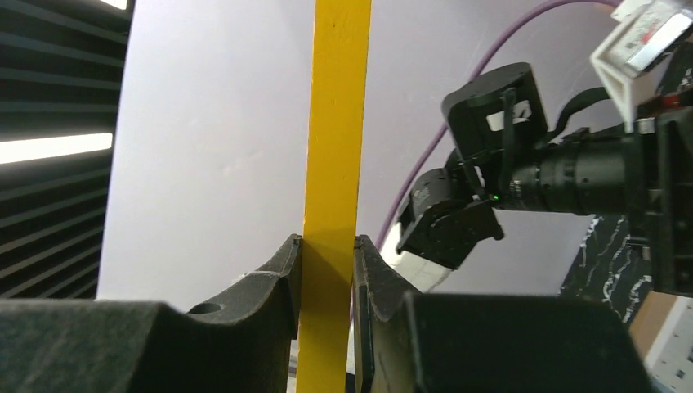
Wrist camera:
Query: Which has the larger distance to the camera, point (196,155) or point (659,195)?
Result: point (196,155)
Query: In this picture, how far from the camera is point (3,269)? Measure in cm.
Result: 208.2 cm
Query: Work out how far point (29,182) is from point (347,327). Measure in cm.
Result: 281.4 cm
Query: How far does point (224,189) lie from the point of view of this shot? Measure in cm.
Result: 74.0 cm
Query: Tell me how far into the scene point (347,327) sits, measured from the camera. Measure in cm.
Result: 13.6 cm
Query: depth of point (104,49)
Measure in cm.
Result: 253.4 cm
